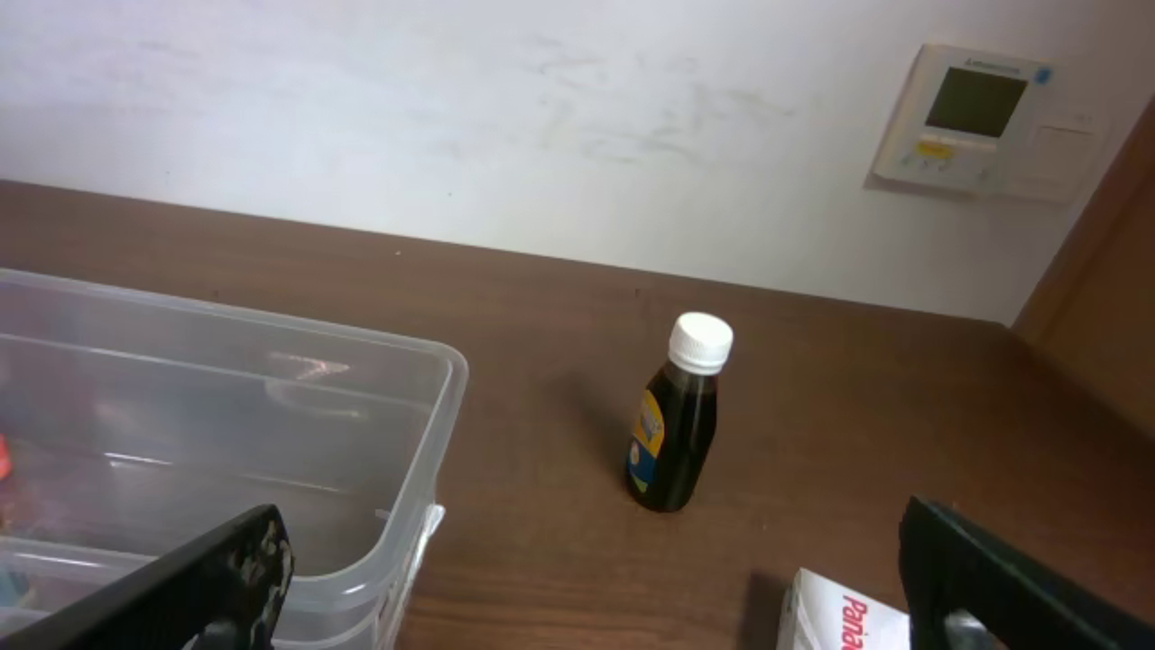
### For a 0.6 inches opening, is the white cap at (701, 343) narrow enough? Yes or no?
No

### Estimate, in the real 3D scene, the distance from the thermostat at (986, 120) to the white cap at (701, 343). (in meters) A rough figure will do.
Around 0.51 meters

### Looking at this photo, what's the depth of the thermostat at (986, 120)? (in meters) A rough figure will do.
Around 0.59 meters

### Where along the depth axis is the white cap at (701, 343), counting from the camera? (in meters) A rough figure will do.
Around 0.29 meters

